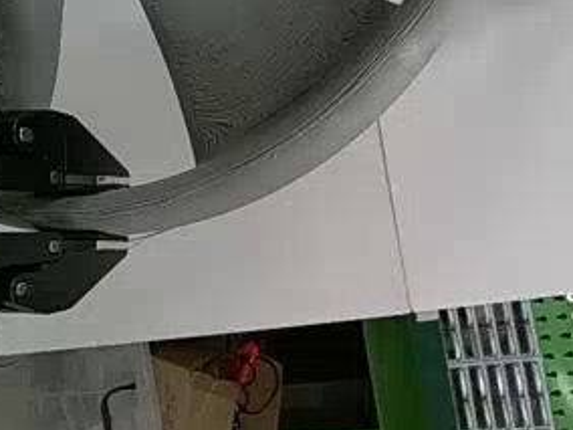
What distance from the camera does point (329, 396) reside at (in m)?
1.268

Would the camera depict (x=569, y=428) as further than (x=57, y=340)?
Yes

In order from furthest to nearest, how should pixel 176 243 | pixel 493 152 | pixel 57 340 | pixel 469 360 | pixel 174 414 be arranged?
1. pixel 469 360
2. pixel 174 414
3. pixel 57 340
4. pixel 176 243
5. pixel 493 152

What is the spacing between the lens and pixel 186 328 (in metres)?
0.454

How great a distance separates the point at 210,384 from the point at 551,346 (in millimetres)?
877

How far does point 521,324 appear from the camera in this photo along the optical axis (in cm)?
100.4

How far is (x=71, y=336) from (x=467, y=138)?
46.2 cm

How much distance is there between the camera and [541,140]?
361 mm

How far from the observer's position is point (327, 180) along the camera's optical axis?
1.362ft

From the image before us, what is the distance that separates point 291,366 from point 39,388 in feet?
2.196

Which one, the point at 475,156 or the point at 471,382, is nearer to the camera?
the point at 475,156

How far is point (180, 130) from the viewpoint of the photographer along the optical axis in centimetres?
46.2

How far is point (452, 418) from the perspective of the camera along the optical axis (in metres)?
0.380

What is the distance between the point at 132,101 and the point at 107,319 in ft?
0.784

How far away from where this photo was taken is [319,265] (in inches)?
16.37

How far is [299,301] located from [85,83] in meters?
0.342

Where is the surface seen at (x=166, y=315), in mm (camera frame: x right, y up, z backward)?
(-125, -106, -461)

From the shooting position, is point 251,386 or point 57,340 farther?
point 251,386

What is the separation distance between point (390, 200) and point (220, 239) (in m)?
0.173

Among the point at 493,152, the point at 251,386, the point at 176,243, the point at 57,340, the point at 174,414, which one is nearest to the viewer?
the point at 493,152

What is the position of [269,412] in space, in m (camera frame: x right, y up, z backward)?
(-0.035, -0.412, -0.908)

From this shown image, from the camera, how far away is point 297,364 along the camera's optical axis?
51.08 inches

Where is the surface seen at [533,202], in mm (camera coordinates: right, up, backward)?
(211, 10, -362)
